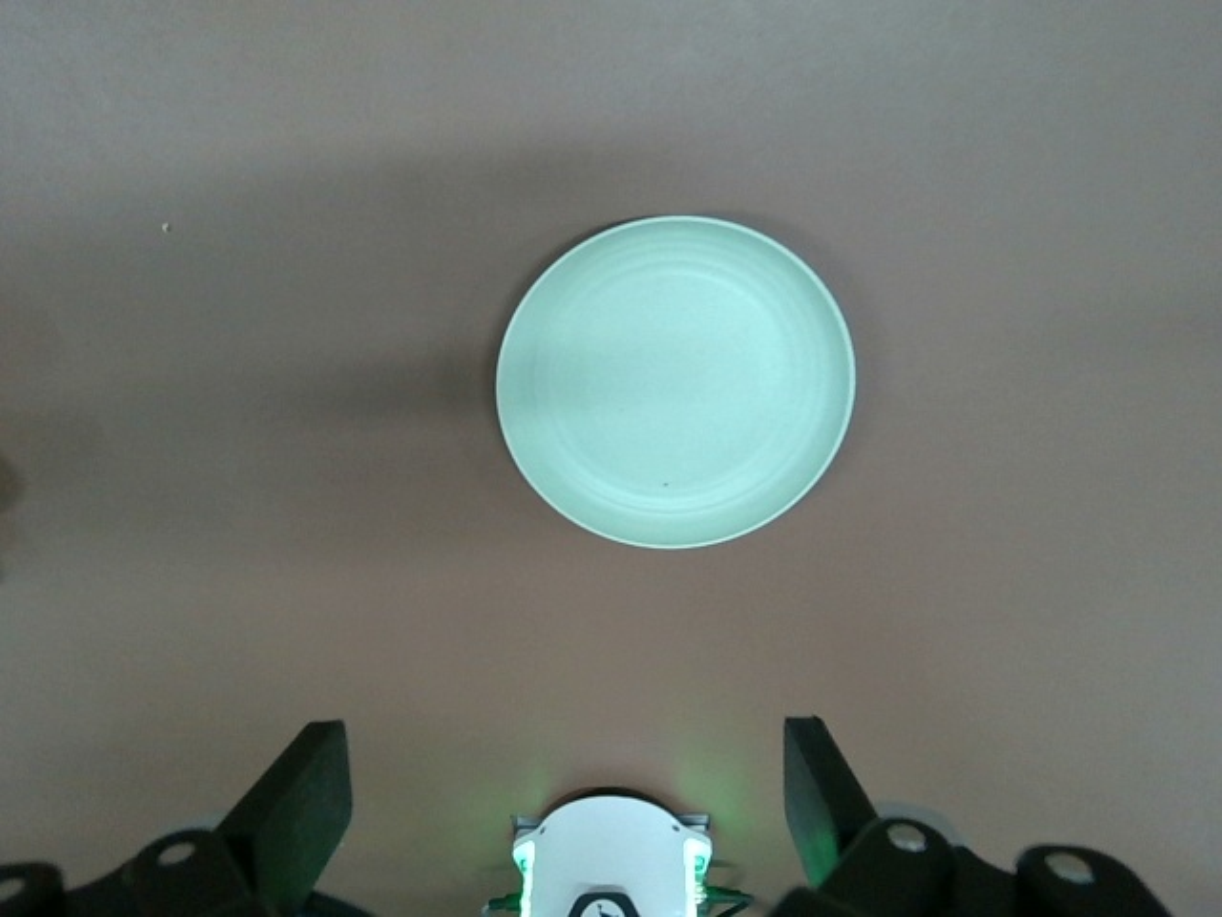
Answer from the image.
Q: How far into the scene is the plate seen at <676, 377>, counting from the camera?
A: 19.0 inches
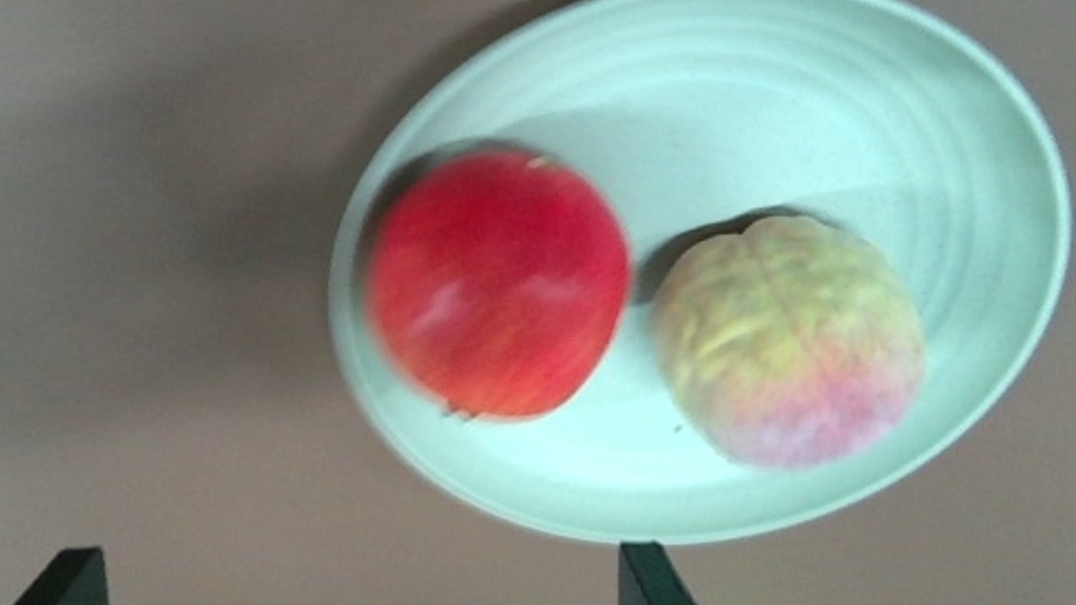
Q: How far into the scene is the plate seen at <711, 97>, counting from the camera?
A: 10.2 inches
